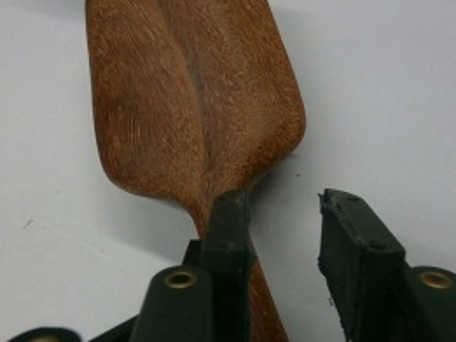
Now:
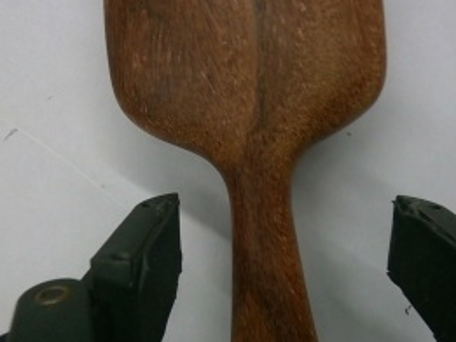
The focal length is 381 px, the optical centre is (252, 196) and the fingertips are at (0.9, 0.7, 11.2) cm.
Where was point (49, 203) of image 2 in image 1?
[59, 272]
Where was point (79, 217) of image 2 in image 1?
[83, 279]
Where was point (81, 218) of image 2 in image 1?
[85, 280]
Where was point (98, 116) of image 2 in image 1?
[96, 198]
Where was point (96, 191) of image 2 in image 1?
[97, 256]
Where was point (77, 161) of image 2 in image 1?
[81, 235]
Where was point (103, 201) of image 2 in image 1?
[103, 263]
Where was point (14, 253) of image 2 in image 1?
[30, 319]
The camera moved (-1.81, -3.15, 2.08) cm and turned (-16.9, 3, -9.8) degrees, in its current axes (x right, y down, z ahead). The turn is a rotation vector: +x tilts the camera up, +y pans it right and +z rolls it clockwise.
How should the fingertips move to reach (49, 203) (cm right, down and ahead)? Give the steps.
Same point in image 1: (59, 272)
Lens distortion: small
Corrected for the turn = (59, 272) rotated by (16.9, -3, 9.8) degrees = (33, 123)
Shift in y = 123 - 203 = -80 px
Pixels from centre = 123 - 196 = -73 px
Depth = (focal length * move down - pixels from centre * move ahead) / shift = (381 * (-3.15) - (-73) * 2.08) / (-80) = (-1200.15 - (-151.84)) / (-80) = -1048.31 / (-80) = 13.1 cm
Right of the camera = (x - centre x) * depth / focal length = (49 - 252) * 13.1 / 381 = -7.0 cm
Down from the camera = (y - centre y) * depth / focal length = (203 - 196) * 13.1 / 381 = 0.2 cm
Offset = (right, down, depth) - fingertips = (-7.0, 0.2, 13.1) - (0.9, 0.7, 11.2) = (-7.9, -0.5, 1.9) cm
Would the fingertips close on that exact spot? no
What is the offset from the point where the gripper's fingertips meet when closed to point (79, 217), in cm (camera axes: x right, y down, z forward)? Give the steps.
Same point in image 1: (83, 279)
Lens distortion: small
Corrected for the turn = (83, 279) rotated by (16.9, -3, 9.8) degrees = (58, 134)
Shift in y = 134 - 217 = -83 px
Pixels from centre = 134 - 196 = -62 px
Depth = (focal length * move down - pixels from centre * move ahead) / shift = (381 * (-3.15) - (-62) * 2.08) / (-83) = (-1200.15 - (-128.96)) / (-83) = -1071.19 / (-83) = 12.9 cm
Right of the camera = (x - centre x) * depth / focal length = (79 - 252) * 12.9 / 381 = -5.9 cm
Down from the camera = (y - centre y) * depth / focal length = (217 - 196) * 12.9 / 381 = 0.7 cm
Offset = (right, down, depth) - fingertips = (-5.9, 0.7, 12.9) - (0.9, 0.7, 11.2) = (-6.8, 0.0, 1.7) cm
Would the fingertips close on that exact spot? no
